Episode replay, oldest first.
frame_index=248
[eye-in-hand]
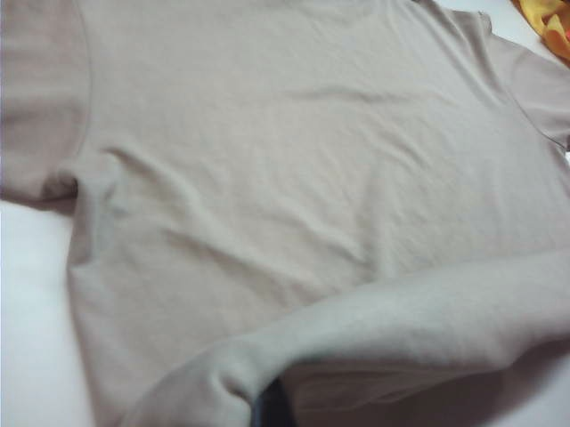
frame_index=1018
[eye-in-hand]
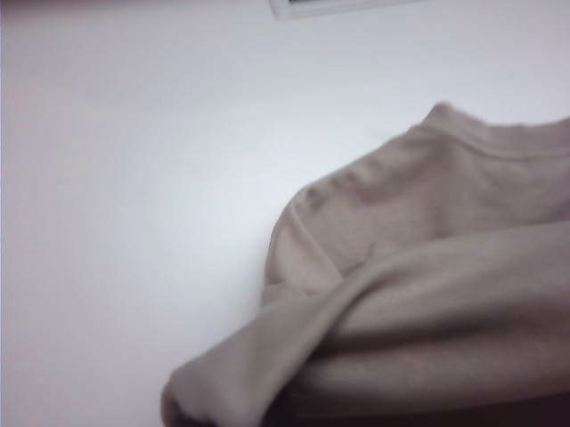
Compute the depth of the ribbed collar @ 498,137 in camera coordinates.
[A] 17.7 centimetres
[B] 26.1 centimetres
B
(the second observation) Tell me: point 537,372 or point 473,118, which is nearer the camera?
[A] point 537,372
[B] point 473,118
A
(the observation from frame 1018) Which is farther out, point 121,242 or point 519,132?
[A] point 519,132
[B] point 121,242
A
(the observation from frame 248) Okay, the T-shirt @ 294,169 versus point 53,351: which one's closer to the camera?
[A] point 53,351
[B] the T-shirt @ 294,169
A
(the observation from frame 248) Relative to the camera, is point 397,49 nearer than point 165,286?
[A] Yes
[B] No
B
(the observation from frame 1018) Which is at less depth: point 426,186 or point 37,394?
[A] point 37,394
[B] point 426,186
A
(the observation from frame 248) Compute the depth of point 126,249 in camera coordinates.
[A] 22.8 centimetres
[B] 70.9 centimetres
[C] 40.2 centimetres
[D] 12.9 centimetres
A
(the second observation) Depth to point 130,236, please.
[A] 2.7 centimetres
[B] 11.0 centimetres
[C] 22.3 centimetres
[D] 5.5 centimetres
C
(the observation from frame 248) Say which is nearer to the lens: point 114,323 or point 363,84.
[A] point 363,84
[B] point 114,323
B
